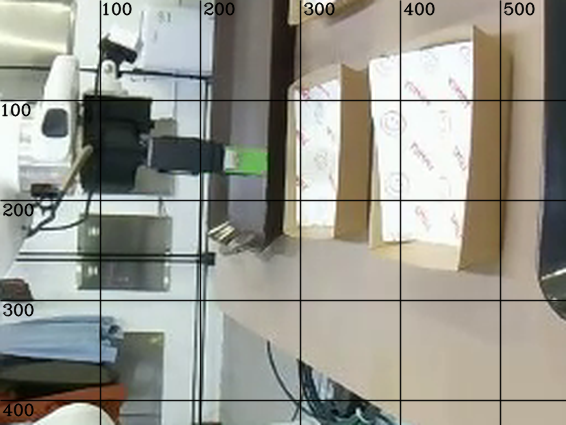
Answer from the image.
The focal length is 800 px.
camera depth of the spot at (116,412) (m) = 4.01
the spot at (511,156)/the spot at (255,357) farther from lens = spot at (255,357)
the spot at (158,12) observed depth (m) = 4.26
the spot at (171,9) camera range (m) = 4.30
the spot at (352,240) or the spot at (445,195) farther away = spot at (352,240)
